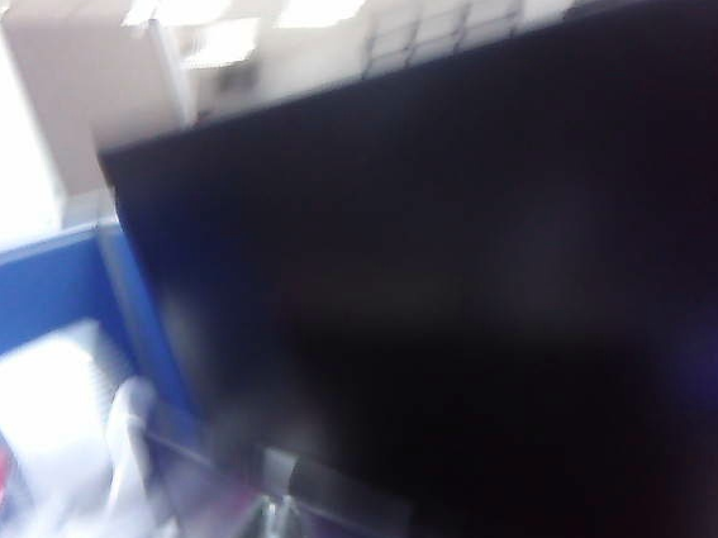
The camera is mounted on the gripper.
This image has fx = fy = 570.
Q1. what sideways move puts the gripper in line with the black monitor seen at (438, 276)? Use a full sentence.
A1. The lateral move that lines the hand up with the black monitor seen at (438, 276) is 69 mm to the right.

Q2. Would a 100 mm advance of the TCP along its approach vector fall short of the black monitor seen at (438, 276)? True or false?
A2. True.

